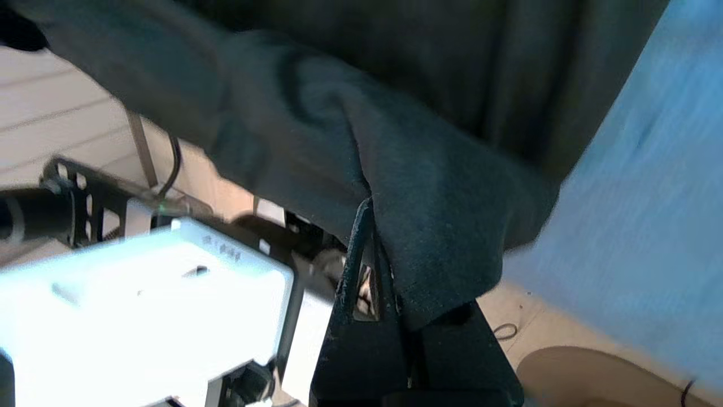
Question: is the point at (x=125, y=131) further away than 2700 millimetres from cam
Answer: no

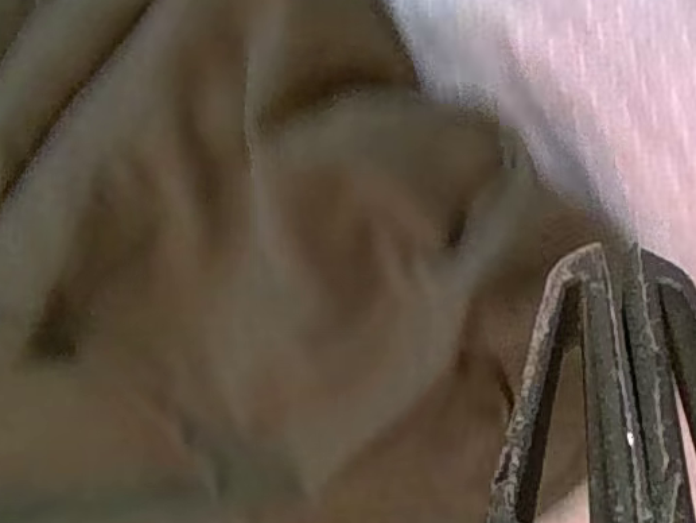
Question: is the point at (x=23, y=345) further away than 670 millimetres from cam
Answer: no

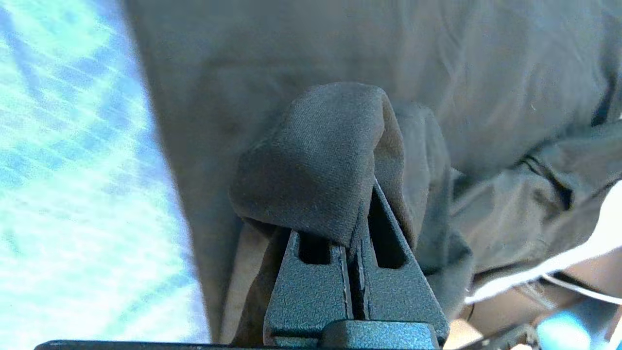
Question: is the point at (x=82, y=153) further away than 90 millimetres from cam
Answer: yes

